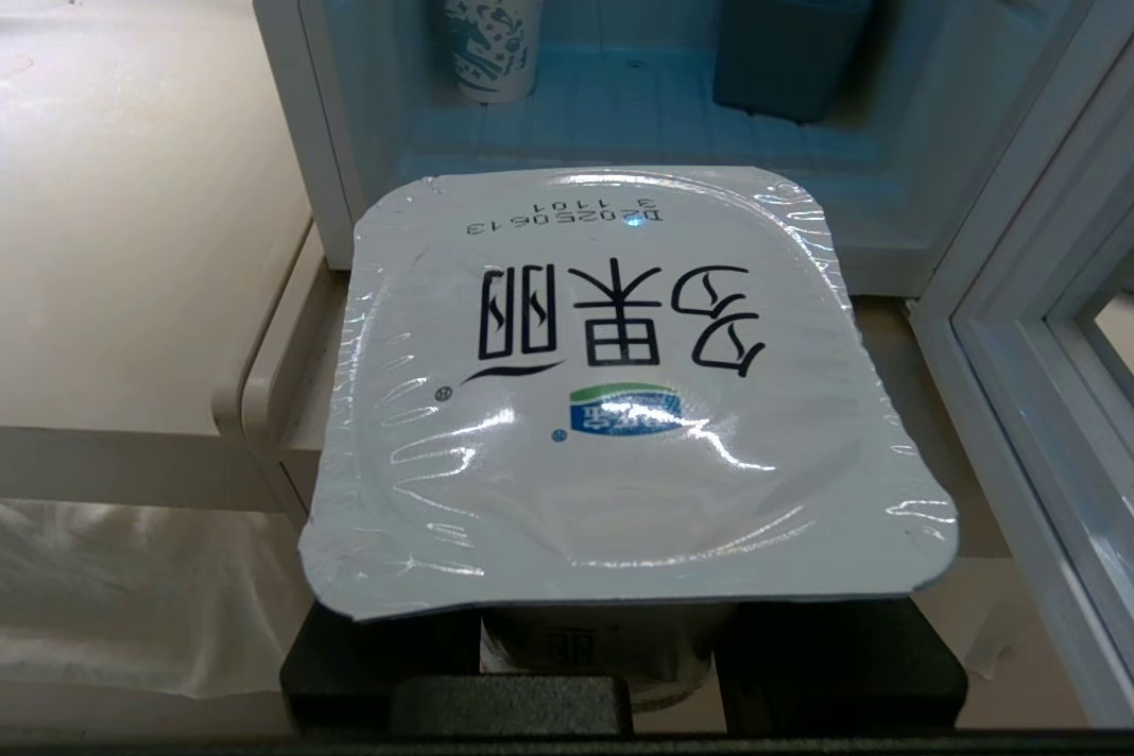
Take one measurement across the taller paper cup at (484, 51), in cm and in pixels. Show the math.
True size ≈ 5.6 cm
Edges: (451, 51), (537, 51)
Size in the image = 537 − 451 = 86 px
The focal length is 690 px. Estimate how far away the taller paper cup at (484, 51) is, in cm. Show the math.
Distance = focal length × true size / size in the image = 690 × 5.6 / 86 = 44.9 cm
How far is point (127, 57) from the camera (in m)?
0.639
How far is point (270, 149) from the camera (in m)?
0.536
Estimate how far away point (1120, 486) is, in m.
0.259
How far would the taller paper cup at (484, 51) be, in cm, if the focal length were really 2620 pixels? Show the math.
Distance = focal length × true size / size in the image = 2620 × 5.6 / 86 = 170.6 cm
